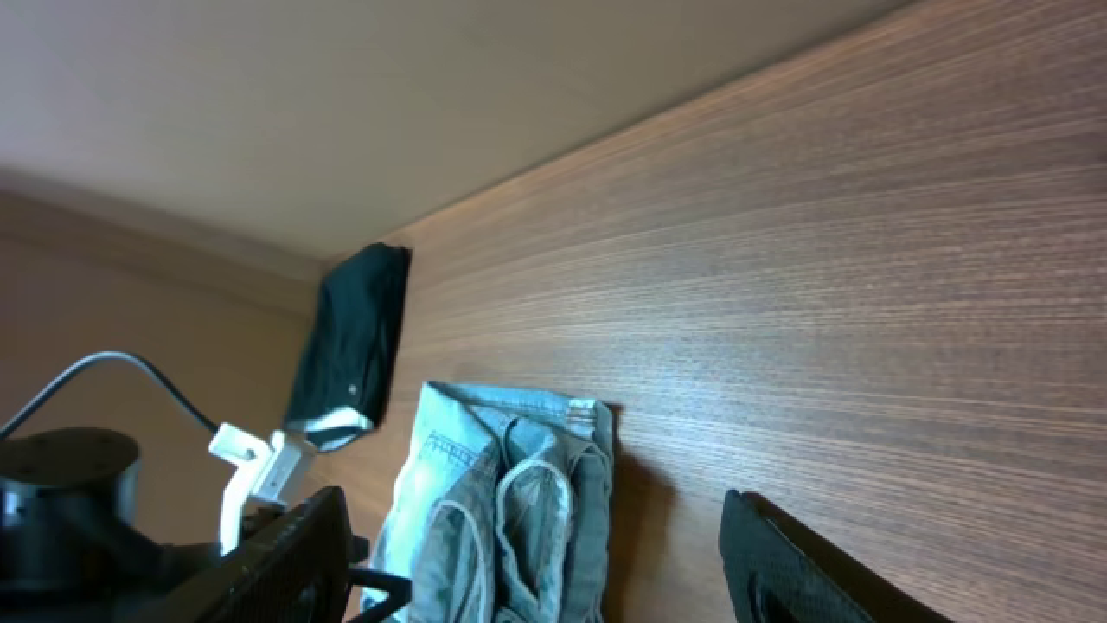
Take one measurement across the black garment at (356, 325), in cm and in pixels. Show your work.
Physical size ≈ 29.7 cm
Edge pixels: (325, 450), (376, 245)
Apparent size = √((376 - 325)² + (450 - 245)²) = 211 px
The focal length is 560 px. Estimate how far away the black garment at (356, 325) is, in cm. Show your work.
Depth = focal length · physical size / apparent size = 560 · 29.7 / 211 = 78.8 cm
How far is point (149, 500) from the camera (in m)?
0.894
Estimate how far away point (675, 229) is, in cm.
39.5
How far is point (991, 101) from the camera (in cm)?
25.9
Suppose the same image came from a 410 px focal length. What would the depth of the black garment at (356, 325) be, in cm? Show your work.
Depth = focal length · physical size / apparent size = 410 · 29.7 / 211 = 57.7 cm
